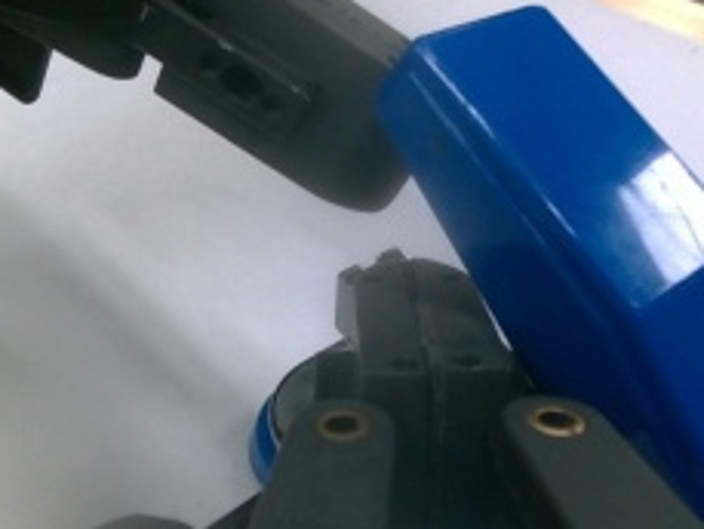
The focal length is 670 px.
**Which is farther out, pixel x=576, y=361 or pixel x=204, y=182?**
pixel x=204, y=182

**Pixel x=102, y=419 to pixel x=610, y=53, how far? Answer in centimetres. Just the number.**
24.8

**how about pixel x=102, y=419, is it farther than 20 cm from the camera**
No

